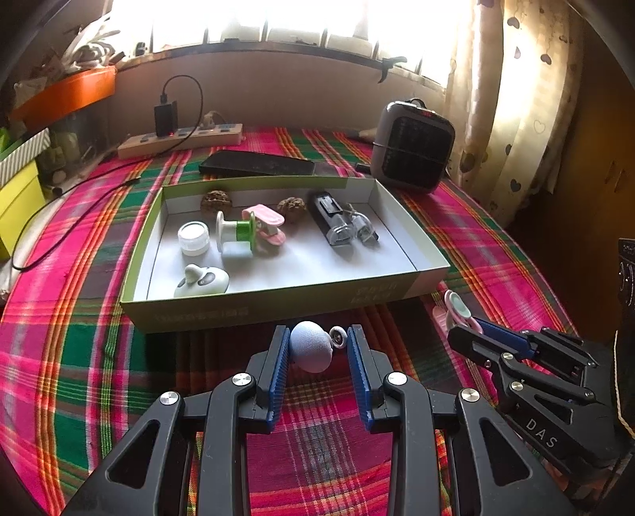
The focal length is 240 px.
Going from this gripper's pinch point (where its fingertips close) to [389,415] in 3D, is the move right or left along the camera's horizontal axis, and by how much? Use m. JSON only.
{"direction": "right", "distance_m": 0.023}

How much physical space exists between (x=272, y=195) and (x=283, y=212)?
0.038 m

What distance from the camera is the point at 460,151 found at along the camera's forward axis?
442mm

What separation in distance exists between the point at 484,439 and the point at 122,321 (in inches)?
8.52

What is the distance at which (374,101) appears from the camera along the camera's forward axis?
20.08 inches

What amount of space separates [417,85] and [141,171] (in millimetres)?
691

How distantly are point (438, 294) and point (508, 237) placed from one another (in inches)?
10.74

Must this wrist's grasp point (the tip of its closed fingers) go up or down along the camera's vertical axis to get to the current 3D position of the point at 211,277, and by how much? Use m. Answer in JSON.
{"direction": "up", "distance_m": 0.030}

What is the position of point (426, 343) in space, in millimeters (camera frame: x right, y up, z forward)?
(84, -57, 171)

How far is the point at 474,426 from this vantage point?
0.160 feet

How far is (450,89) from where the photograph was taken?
1.352 feet

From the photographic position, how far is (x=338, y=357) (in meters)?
0.154

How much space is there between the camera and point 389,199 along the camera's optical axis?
0.251m

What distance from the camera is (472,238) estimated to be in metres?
0.296

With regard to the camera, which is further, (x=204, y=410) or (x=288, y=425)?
(x=288, y=425)

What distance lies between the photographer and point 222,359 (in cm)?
13.9

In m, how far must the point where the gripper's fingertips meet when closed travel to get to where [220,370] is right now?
0.066

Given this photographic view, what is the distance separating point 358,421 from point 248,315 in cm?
9.4

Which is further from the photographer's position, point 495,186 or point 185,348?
point 495,186

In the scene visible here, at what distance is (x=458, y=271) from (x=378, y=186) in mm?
133

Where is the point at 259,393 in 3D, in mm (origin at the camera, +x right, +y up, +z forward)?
(-19, -41, 72)

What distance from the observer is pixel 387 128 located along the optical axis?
0.288 metres

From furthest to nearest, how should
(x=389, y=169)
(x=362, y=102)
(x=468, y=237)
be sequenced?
(x=362, y=102) > (x=389, y=169) > (x=468, y=237)

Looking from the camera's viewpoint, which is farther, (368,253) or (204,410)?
(368,253)

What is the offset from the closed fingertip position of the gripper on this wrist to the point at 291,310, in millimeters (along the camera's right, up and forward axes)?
(-16, 9, 23)

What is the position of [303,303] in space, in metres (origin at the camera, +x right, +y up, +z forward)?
(-0.009, -0.021, 0.152)

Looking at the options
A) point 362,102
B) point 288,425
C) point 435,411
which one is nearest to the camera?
point 435,411
